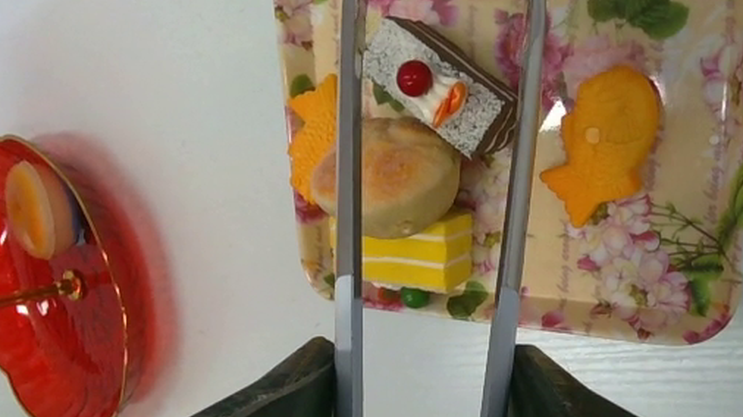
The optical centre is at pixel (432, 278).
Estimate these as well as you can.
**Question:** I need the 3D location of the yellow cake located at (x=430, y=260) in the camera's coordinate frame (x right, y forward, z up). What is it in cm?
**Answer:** (-0.1, 25.6, 0.8)

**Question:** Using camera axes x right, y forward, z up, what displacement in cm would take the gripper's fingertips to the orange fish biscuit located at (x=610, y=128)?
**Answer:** (6.9, 6.5, 7.5)

